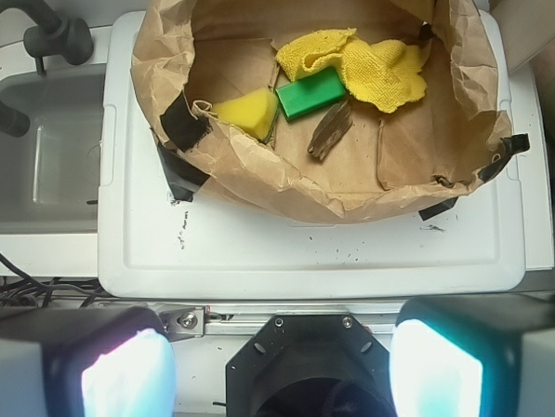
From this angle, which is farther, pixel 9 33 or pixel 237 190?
pixel 9 33

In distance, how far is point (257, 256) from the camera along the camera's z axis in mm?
282

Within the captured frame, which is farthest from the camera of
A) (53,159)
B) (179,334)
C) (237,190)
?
(53,159)

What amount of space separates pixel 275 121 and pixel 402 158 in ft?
0.407

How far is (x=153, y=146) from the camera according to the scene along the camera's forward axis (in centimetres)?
29.5

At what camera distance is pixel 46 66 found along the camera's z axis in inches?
12.71

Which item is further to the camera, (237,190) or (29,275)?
(29,275)

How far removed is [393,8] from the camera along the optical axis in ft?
0.924

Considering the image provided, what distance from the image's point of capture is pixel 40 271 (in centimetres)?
29.2

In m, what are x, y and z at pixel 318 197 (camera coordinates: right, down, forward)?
(0.023, -0.006, 0.172)

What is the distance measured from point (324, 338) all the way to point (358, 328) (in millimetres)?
30

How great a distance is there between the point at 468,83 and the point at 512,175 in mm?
141

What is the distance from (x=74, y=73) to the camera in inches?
12.60

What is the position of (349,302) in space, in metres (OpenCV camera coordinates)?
(0.065, 0.086, 0.278)

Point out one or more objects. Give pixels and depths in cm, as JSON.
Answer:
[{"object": "white worktop", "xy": [304, 261], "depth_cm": 28.1}, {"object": "dark faucet", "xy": [44, 36], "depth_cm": 28.2}, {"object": "grey sink basin", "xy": [44, 148], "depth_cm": 37.0}]

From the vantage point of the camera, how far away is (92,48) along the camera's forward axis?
1.049 feet

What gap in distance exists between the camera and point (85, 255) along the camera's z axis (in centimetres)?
29.4

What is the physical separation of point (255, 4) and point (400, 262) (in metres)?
0.275
